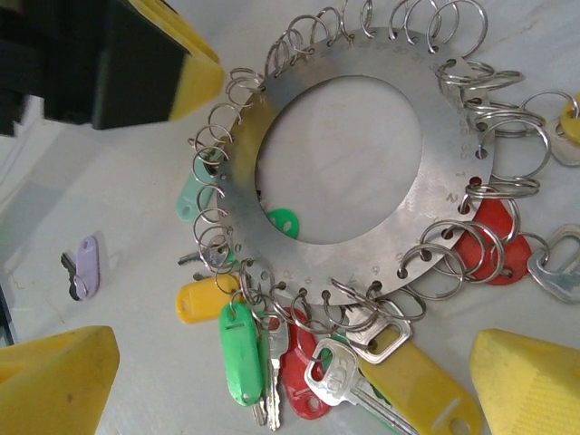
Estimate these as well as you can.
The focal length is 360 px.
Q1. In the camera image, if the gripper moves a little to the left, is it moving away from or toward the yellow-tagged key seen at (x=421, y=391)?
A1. away from

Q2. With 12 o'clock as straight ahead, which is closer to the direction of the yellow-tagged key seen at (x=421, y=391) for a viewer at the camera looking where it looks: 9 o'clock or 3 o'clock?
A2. 3 o'clock

